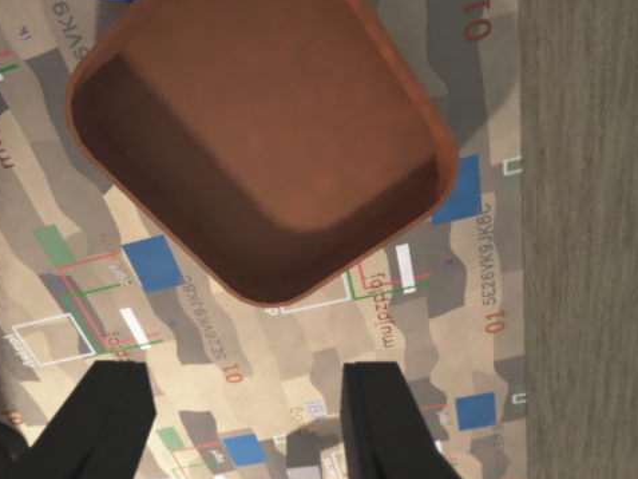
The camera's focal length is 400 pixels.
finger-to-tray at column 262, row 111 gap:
8 inches.
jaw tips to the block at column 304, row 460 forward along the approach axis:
7 inches.
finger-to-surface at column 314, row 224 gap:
9 inches.
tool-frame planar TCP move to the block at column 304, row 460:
Right by 1 inch, then down by 12 inches.
